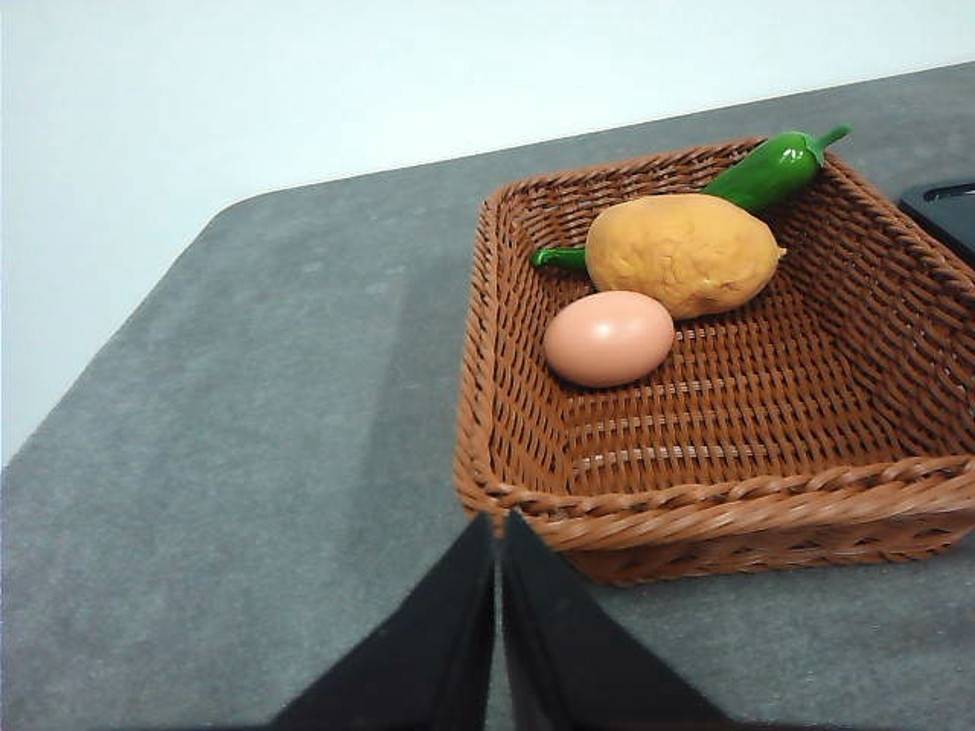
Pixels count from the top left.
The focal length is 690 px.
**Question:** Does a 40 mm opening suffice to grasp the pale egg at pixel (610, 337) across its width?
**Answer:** no

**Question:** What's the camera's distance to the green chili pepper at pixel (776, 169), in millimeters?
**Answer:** 361 mm

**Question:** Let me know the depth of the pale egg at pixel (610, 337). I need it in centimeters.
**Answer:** 29.8 cm

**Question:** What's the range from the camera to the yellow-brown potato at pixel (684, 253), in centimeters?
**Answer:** 32.1 cm

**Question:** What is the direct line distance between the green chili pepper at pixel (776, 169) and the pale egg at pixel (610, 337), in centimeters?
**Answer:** 14.5 cm

